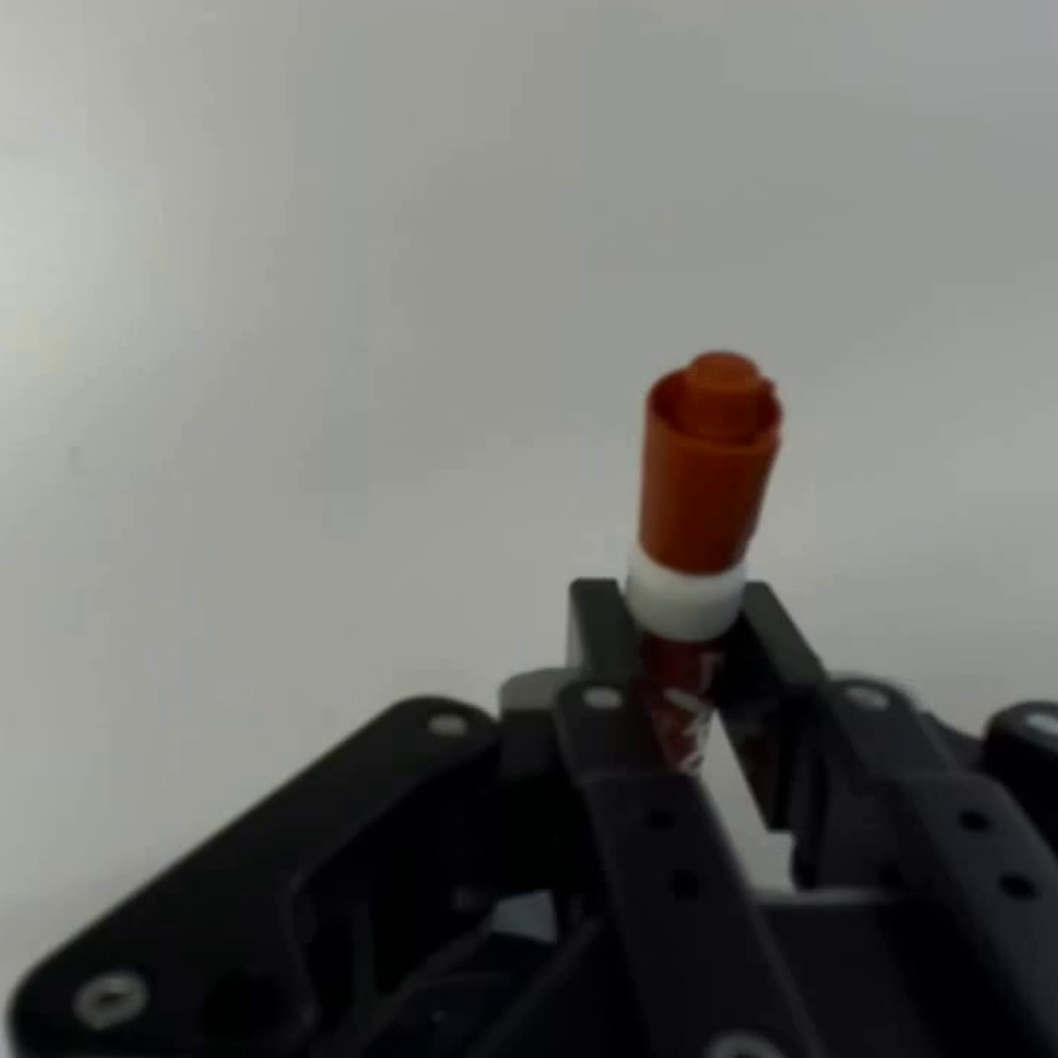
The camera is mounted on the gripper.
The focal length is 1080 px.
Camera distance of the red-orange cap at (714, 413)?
Maybe 13.6 cm.
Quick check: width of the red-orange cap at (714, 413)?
Looks like 1.6 cm.
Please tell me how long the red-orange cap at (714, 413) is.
Best guess, 3.0 cm.
